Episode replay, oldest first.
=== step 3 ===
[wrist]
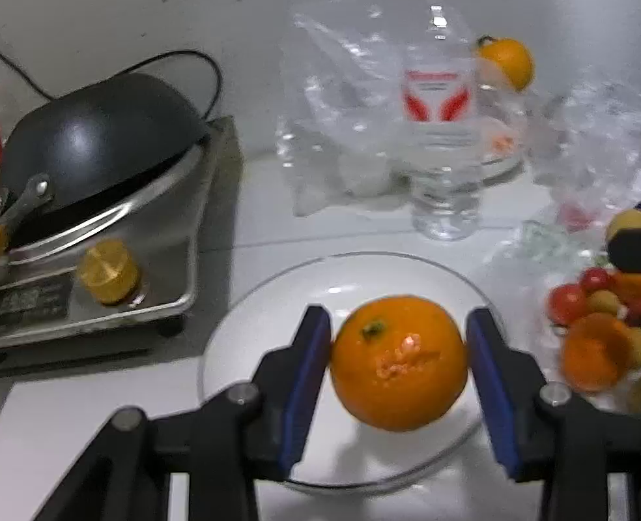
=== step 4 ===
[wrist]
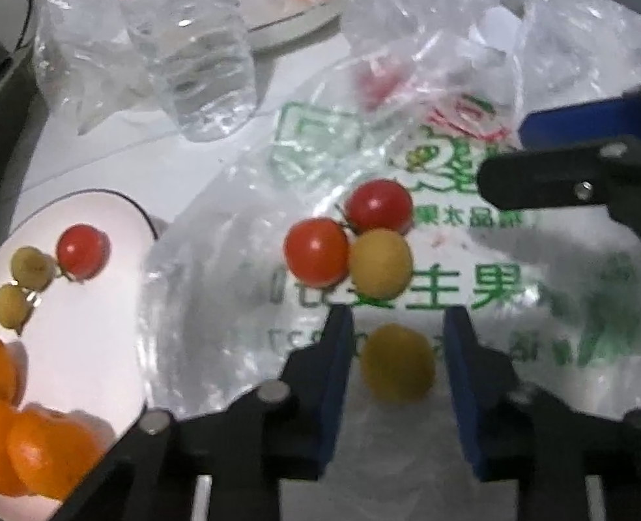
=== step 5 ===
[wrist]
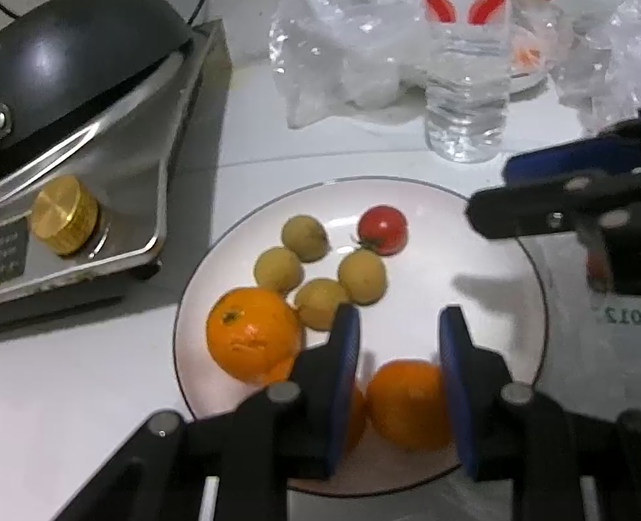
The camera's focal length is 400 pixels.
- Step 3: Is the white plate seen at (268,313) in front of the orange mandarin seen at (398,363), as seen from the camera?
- No.
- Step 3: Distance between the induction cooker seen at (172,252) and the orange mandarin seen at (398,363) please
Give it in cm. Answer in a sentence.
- That's roughly 20.0 cm.
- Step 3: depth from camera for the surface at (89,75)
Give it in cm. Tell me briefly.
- Around 52.7 cm.
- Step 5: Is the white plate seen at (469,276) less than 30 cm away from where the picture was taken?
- Yes.
